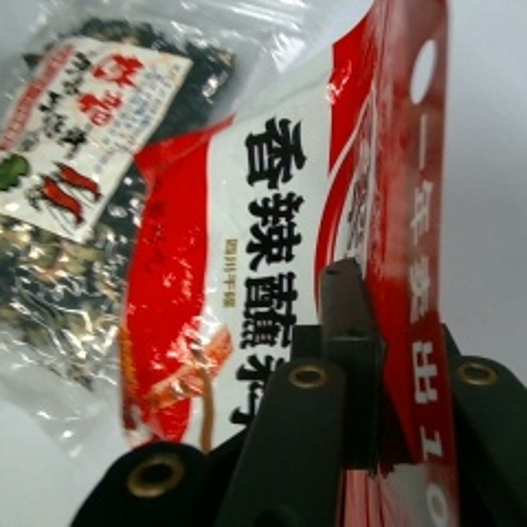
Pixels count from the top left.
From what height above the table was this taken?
207 millimeters
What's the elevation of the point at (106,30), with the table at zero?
16 millimeters
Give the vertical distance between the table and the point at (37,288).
18 millimeters
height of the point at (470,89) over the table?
0 millimeters
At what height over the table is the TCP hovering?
100 millimeters
